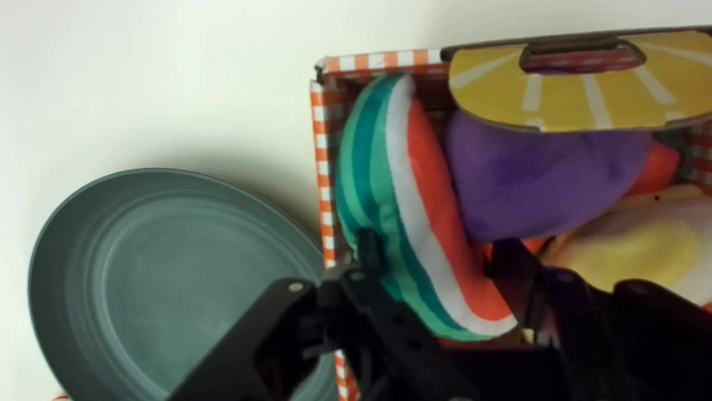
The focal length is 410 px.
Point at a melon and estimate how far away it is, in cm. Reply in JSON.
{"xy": [389, 184], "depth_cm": 13.6}
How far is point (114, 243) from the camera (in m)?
0.307
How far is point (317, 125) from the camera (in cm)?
15.6
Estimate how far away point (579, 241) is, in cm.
17.6
